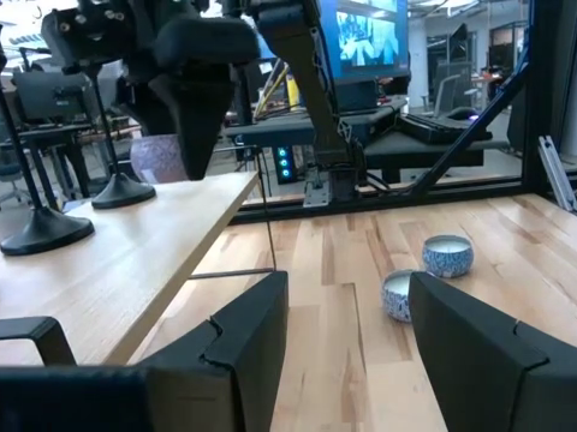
Question: How far off is the surface at <106, 318> from whoever took this picture (cm)? Tell me briefly.
Answer: 21.3 centimetres, roughly.

Question: Say whether the surface at <355, 87> sits closer to the lens than the surface at <302, 306> does. Answer yes or no.
Answer: No

Question: Guess how far the surface at <409, 262> is from the lens. (in cm) Tell me briefly.
Answer: Looks like 53.7 centimetres.

Question: How far away from the viewer does the surface at <405, 127> sit (cm)? Tell me briefly.
Answer: Roughly 118.5 centimetres.

